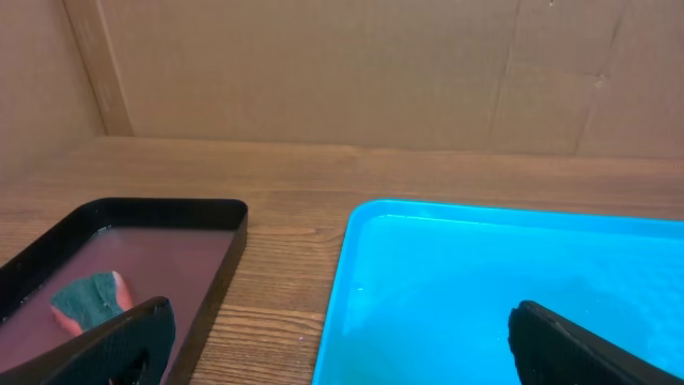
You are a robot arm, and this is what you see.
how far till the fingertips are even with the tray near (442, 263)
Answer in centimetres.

21.3

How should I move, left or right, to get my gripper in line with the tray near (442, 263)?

right

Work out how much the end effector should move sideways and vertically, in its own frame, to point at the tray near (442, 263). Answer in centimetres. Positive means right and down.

[10.1, 14.5]

